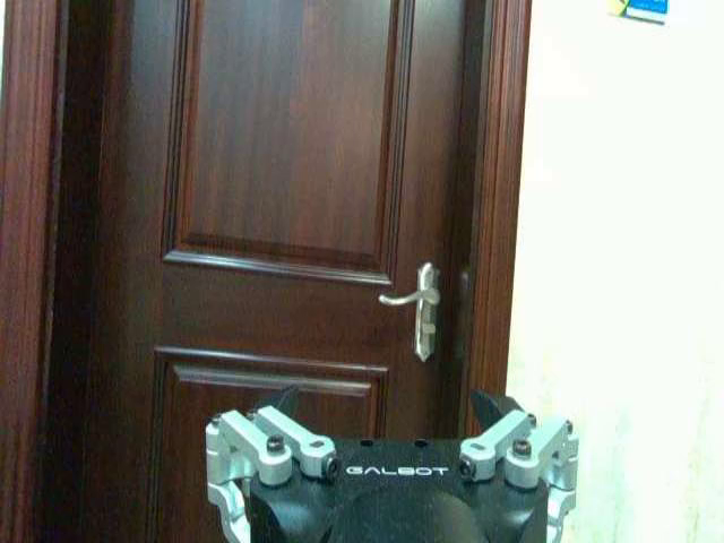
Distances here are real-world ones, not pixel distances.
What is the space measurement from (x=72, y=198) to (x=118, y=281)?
0.415 feet

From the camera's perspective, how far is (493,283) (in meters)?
0.62

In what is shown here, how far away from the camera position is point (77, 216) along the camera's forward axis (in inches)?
23.86

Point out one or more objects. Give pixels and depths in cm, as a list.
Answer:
- silver lever handle [421,309]: 70.9 cm

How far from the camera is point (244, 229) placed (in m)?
0.69

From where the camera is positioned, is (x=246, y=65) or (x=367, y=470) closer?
(x=367, y=470)

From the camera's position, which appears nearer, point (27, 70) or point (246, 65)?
point (27, 70)

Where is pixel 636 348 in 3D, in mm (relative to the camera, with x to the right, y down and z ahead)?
(504, 105, 676)

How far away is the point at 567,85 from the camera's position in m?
0.66

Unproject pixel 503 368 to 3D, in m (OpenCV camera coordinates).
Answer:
(0.232, 0.119, 0.616)

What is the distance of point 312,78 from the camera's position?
703 millimetres

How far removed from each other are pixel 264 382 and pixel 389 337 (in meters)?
0.25

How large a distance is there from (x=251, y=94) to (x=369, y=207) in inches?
10.82

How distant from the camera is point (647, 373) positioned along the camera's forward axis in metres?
0.68

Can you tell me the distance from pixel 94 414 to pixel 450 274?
2.272 ft

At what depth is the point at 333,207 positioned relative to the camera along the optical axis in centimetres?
70.7

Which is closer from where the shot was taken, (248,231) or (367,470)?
(367,470)

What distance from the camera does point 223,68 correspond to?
68.3 cm
